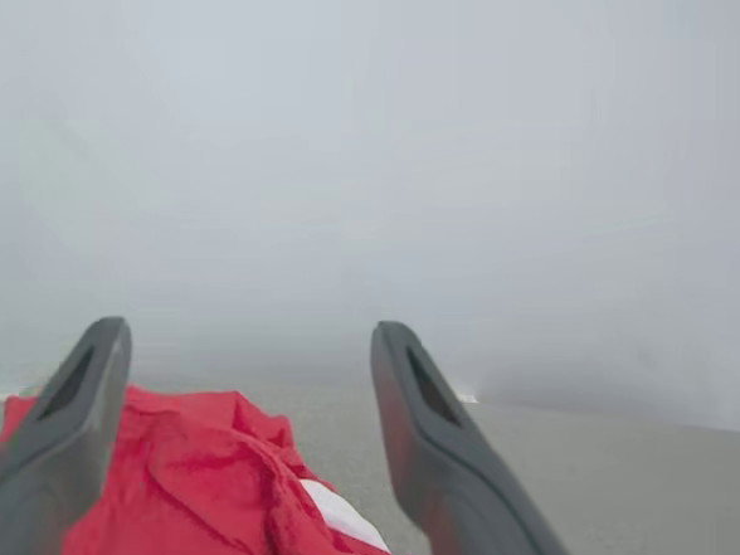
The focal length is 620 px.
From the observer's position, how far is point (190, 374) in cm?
72.5

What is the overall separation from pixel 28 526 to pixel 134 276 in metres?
0.61

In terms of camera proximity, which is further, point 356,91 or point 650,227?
point 650,227

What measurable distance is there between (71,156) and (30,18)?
0.12 meters

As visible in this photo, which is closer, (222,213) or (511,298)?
(222,213)

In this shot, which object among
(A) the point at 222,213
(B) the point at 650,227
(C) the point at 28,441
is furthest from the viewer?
(B) the point at 650,227

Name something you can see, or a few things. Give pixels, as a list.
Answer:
- clothing (210, 540)
- seat (714, 553)

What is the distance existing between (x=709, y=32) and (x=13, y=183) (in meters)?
0.67

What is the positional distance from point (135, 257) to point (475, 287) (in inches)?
15.07

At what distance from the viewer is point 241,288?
67.3 centimetres

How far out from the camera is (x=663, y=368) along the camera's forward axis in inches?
34.21

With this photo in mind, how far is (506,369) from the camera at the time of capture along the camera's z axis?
82.1 centimetres

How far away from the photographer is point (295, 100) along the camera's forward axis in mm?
571

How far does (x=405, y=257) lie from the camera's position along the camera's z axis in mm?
694

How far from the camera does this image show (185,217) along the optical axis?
609 mm

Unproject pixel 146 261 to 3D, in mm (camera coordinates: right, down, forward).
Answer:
(-239, -18, 627)

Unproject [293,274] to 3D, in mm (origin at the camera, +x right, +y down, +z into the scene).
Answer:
(-87, -3, 676)

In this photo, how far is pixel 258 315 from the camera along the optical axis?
69.8 cm
